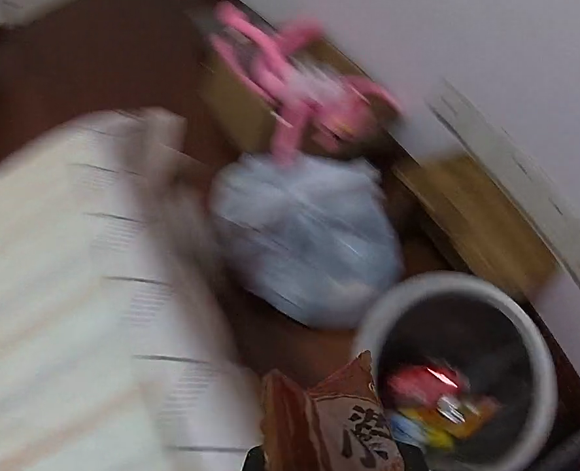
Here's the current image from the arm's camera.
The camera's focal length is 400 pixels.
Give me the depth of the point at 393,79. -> 0.768 metres
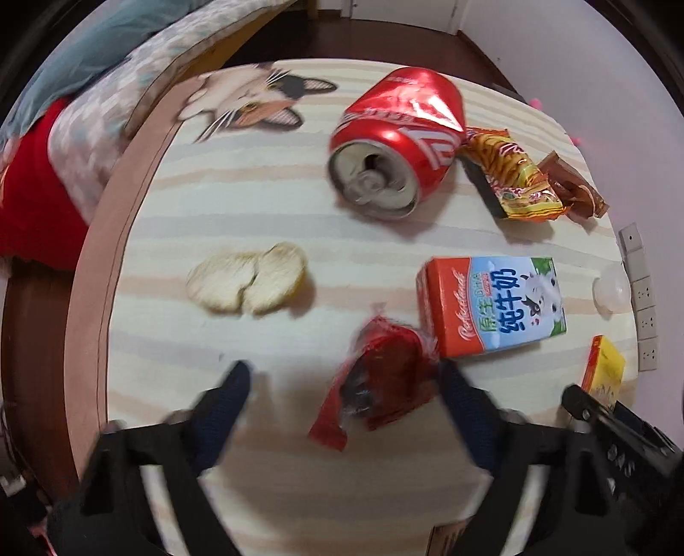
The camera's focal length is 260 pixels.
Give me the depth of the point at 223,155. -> 0.172 metres
